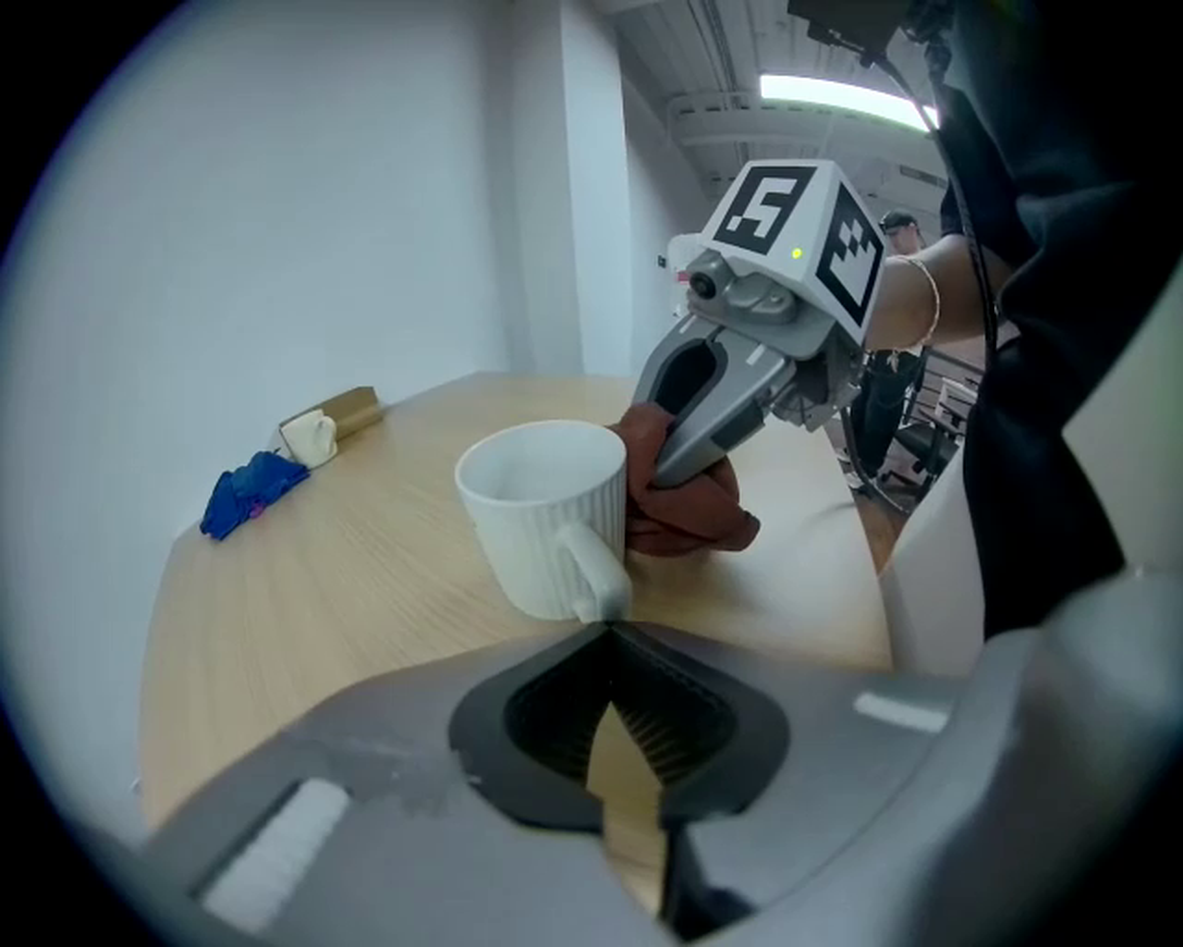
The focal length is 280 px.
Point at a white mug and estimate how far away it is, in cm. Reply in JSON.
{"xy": [540, 548], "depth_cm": 12.8}
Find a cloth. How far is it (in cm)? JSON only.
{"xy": [699, 515], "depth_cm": 15.0}
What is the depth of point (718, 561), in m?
0.188
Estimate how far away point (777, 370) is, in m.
0.110
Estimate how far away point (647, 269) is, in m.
1.687
